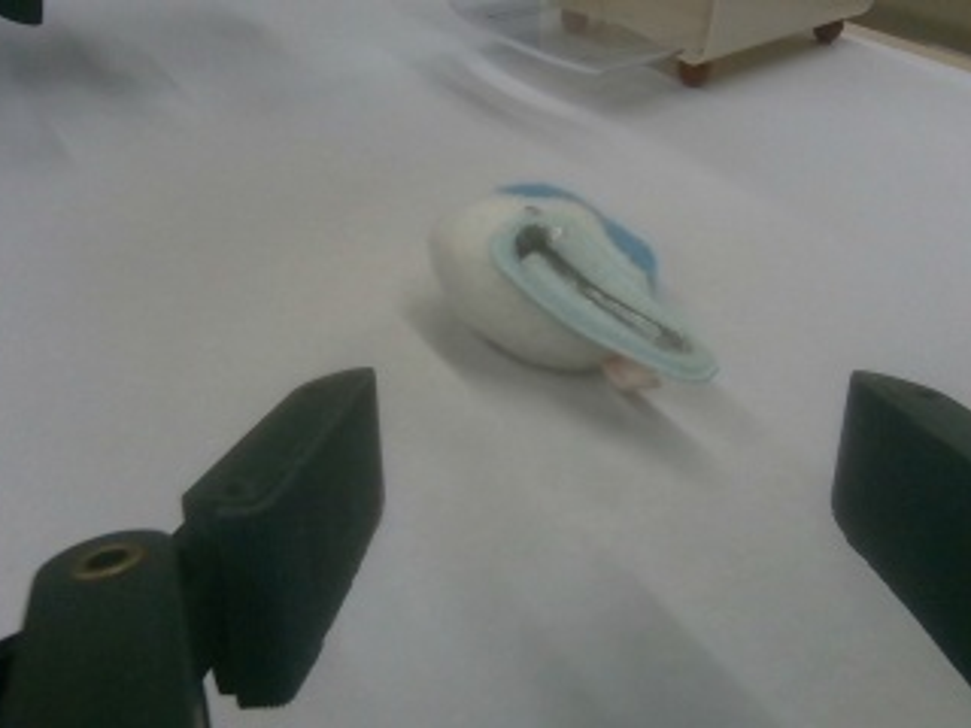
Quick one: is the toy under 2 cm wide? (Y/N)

N

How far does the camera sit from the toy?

16.6 cm

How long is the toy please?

6.6 cm

